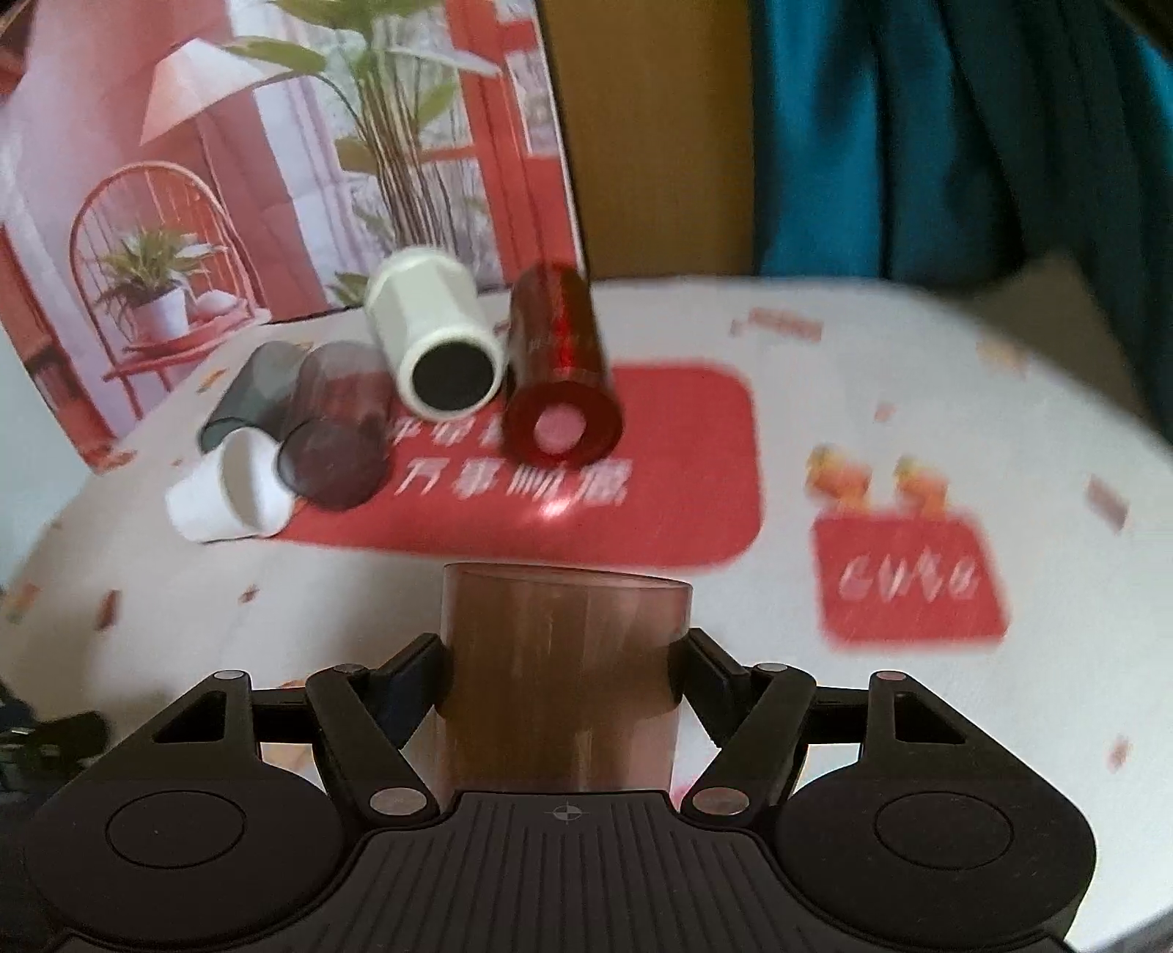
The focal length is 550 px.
In this photo, of the white cup at column 234, row 494 and the brown cup at column 559, row 696, the one closer to the camera is the brown cup.
The physical width of the red tube at column 564, row 415 comes out to 5 cm.
The distance from the red tube at column 564, row 415 to the white cup at column 234, row 494 is 18 cm.
